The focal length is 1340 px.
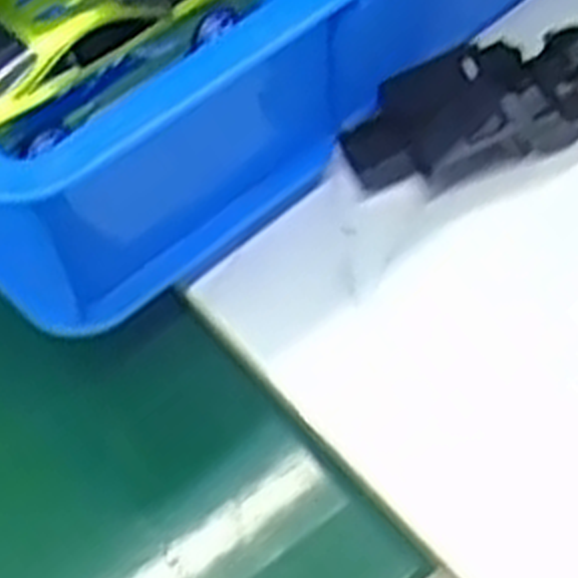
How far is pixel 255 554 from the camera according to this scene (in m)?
0.39

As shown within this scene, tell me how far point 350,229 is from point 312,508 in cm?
9.4

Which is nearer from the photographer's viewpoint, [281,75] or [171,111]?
[171,111]

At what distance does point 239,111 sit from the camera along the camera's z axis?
46.0cm

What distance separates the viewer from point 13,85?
17.54 inches

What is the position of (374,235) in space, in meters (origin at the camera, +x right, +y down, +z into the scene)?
(0.028, -0.017, 0.437)

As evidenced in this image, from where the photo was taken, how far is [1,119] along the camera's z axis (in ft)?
1.45

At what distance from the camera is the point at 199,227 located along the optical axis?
44.3 centimetres

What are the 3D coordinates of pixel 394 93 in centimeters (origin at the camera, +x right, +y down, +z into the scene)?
(3.7, -6.8, 46.3)

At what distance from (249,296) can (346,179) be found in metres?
0.06

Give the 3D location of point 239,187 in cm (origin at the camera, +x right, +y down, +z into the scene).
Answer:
(-1.6, -3.4, 45.1)

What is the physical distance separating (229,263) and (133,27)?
9.1 centimetres

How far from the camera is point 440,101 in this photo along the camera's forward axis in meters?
0.45

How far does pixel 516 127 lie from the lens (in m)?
0.43

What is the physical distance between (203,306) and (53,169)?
8.5 centimetres

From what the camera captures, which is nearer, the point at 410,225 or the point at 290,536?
the point at 290,536

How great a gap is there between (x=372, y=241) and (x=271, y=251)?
33 millimetres

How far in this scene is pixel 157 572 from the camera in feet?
1.30

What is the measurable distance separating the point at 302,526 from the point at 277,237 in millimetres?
97

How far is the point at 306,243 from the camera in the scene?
0.44 metres
